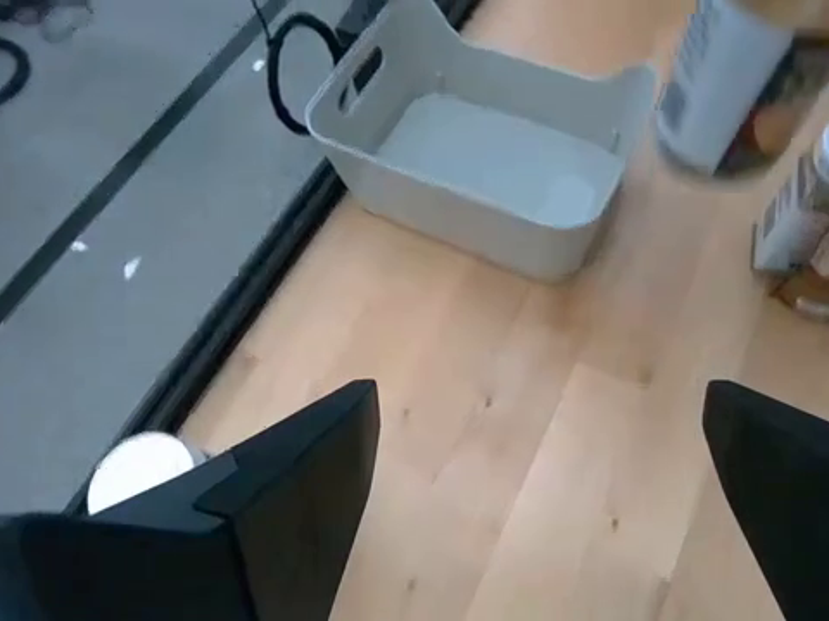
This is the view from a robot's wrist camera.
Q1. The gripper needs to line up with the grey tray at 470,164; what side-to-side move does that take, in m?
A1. 0.027 m left.

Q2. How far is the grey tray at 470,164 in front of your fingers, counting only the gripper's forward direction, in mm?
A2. 336 mm.

